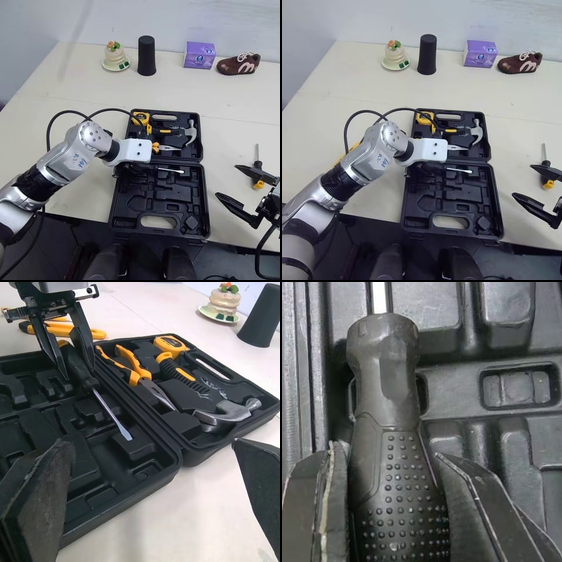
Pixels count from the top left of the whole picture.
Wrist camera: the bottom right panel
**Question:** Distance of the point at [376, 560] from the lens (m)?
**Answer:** 0.074 meters

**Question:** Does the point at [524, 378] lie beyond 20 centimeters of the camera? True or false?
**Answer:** false

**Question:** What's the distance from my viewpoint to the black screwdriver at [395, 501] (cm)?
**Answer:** 7.7 centimeters

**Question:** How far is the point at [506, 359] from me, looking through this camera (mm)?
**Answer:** 127 millimeters

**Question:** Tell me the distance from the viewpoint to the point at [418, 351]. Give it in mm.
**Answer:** 111 millimeters

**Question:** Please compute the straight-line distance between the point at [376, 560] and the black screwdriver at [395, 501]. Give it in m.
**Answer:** 0.013 meters

